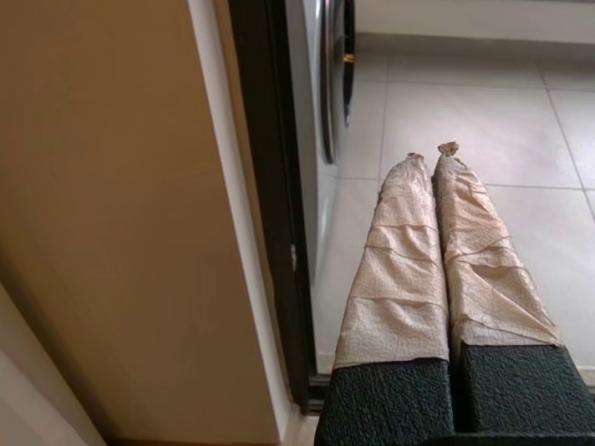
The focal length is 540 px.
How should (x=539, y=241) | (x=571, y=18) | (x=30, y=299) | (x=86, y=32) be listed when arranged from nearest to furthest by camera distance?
(x=86, y=32) → (x=30, y=299) → (x=539, y=241) → (x=571, y=18)

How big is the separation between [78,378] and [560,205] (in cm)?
126.0

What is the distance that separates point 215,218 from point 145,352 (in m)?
0.342

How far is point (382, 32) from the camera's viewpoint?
2.219 metres

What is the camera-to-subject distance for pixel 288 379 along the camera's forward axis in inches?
40.42

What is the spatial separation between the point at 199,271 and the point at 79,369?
38.1cm

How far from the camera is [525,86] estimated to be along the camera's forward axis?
6.228 feet

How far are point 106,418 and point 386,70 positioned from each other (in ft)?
5.070

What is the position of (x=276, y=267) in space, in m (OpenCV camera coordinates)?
(-0.028, 0.067, 0.829)

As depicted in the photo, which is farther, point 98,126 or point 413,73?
point 413,73

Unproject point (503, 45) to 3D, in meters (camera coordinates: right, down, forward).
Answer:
(0.847, -0.732, 2.107)

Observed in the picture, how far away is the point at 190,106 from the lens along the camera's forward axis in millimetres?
559

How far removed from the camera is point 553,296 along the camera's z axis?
1.245 metres

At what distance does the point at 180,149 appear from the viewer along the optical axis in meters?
0.600

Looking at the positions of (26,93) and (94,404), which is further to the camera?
(94,404)

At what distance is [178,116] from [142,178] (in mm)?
104

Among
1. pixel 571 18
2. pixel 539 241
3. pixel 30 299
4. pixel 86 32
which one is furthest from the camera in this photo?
pixel 571 18

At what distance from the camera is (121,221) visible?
0.698 m

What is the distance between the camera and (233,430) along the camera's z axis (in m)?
1.021

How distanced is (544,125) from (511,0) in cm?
59.4

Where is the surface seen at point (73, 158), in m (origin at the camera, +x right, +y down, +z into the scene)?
(-0.244, -0.073, 0.644)

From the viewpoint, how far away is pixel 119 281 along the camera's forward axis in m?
0.782

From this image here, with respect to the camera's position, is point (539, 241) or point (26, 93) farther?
point (539, 241)
